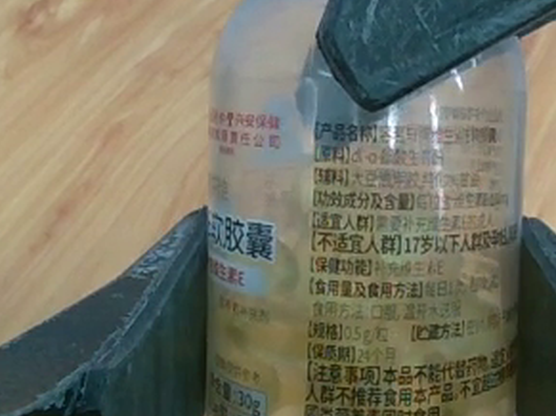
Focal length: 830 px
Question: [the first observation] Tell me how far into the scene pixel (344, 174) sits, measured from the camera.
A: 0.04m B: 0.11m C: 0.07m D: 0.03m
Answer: B: 0.11m

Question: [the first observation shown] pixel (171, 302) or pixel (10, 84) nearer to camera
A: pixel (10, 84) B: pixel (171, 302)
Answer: B: pixel (171, 302)

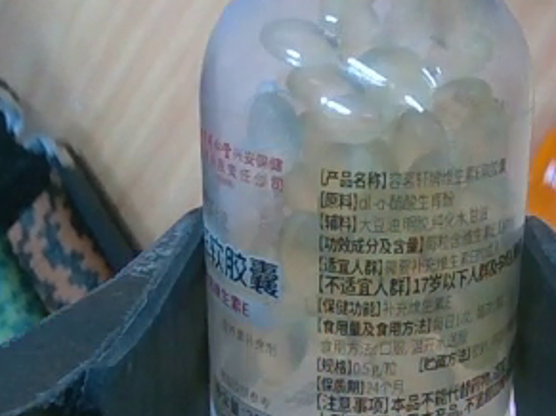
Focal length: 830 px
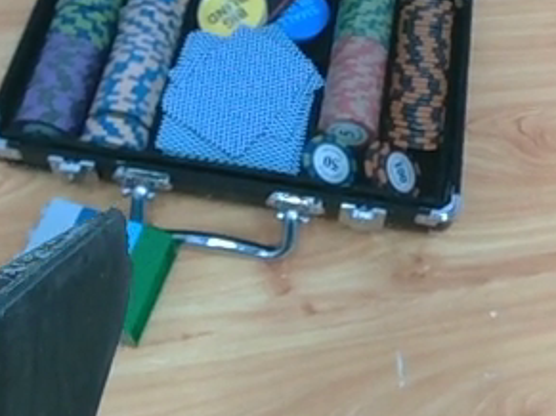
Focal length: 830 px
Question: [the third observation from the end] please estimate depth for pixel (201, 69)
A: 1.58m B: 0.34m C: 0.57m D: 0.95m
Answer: C: 0.57m

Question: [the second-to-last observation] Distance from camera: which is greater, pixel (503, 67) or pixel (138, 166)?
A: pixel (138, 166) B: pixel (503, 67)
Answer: A: pixel (138, 166)

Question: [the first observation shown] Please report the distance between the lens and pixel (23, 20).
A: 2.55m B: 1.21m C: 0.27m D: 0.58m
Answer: D: 0.58m

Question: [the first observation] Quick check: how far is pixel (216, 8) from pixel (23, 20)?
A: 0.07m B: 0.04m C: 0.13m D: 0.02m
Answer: C: 0.13m

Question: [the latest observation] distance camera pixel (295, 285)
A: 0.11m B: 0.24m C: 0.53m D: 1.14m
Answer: C: 0.53m

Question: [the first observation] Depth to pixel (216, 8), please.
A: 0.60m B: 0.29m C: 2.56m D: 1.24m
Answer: A: 0.60m

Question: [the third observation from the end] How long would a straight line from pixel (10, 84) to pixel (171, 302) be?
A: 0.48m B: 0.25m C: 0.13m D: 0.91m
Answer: A: 0.48m

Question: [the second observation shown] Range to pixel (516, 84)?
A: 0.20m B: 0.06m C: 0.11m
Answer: C: 0.11m

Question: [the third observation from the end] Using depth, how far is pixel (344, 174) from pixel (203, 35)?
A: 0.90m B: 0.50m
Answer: B: 0.50m

